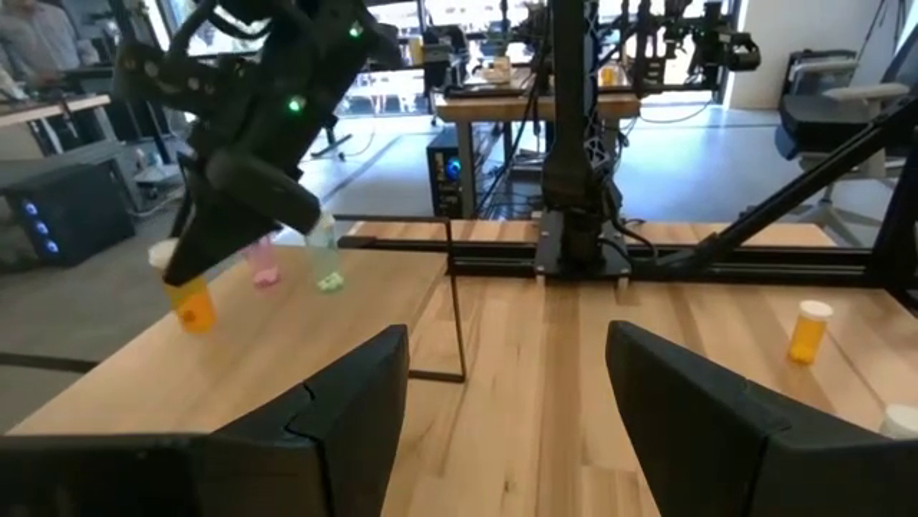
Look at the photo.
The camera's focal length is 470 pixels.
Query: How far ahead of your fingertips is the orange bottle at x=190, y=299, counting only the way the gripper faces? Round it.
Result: Approx. 0.20 m.
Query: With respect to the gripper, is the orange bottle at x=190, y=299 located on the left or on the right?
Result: That's left.
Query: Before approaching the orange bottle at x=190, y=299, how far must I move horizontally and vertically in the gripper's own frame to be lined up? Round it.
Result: Move 0.20 m left and 0.08 m down.
